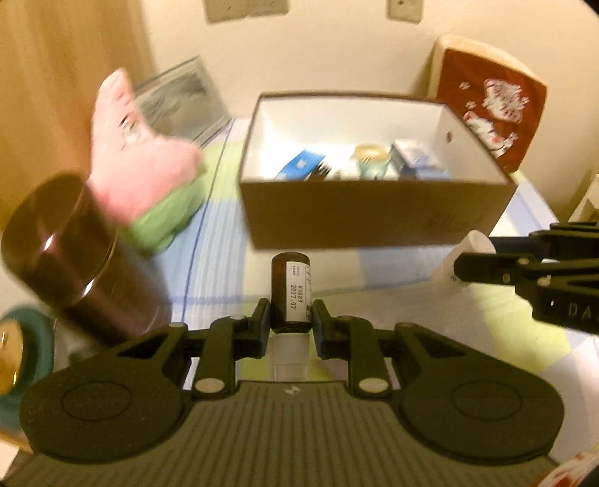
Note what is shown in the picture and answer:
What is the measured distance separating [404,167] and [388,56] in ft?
1.023

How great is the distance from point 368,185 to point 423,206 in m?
0.077

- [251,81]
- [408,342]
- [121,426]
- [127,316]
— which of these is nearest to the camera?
[121,426]

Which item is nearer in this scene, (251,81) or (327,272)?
(327,272)

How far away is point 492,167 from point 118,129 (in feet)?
1.652

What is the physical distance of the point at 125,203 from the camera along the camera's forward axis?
0.281 meters

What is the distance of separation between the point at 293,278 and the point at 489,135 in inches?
20.80

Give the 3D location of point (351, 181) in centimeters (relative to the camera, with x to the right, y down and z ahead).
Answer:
(5.8, -5.5, 26.5)

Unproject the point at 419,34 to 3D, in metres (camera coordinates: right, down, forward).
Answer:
(0.290, -0.460, 0.459)

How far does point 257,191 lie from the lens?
0.914 feet

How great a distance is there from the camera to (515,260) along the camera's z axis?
0.150 metres

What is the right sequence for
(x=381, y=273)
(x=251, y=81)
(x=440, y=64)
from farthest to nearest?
(x=251, y=81)
(x=440, y=64)
(x=381, y=273)

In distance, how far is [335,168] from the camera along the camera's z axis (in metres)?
0.462

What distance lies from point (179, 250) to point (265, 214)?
14.6 cm

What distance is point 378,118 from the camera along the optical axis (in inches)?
17.72

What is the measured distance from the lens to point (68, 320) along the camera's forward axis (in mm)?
177

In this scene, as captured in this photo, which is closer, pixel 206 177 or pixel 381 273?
pixel 381 273

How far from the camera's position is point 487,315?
0.279 metres

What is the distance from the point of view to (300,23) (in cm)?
45.1

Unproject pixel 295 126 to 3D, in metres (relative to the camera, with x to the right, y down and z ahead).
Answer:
(0.007, -0.199, 0.472)

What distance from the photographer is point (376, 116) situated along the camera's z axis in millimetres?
449

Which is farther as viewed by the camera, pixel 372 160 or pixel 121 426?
pixel 372 160

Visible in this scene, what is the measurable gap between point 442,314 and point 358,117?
1.149 feet
